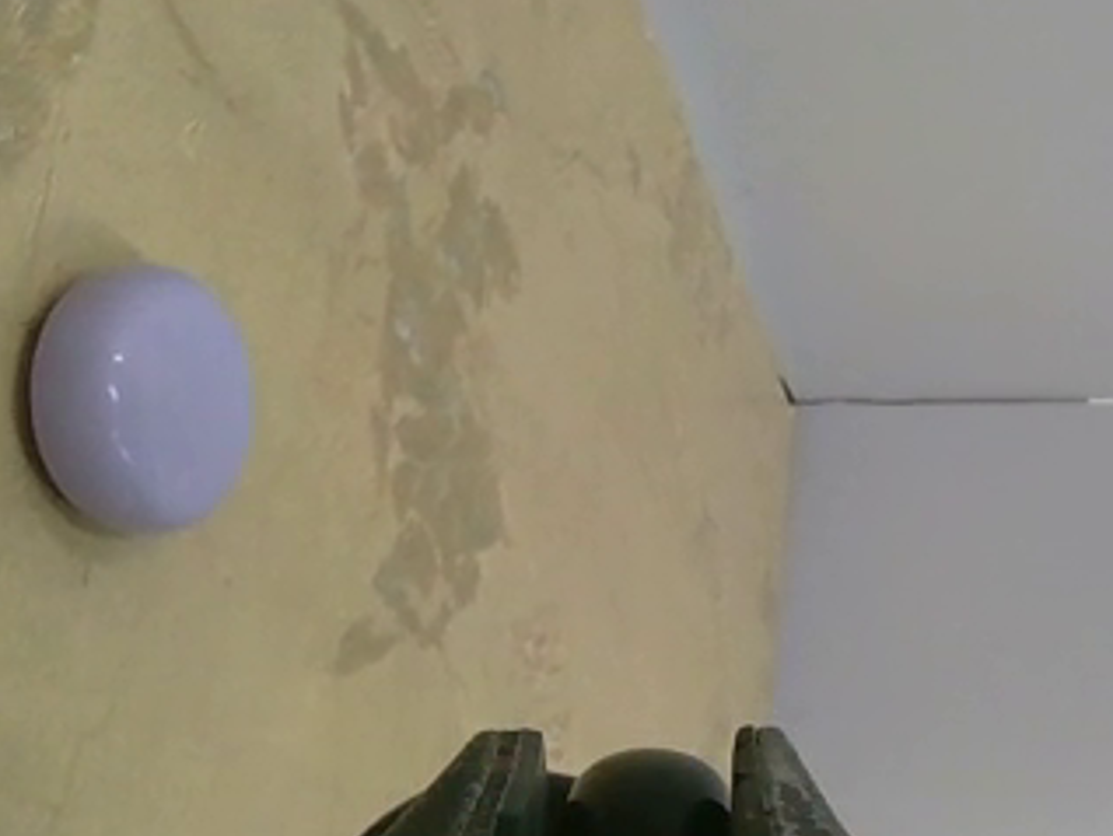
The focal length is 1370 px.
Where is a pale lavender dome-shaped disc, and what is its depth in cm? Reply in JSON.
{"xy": [138, 397], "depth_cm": 23.5}
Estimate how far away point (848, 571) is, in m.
0.971
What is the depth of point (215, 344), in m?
0.256
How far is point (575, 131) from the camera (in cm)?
51.4
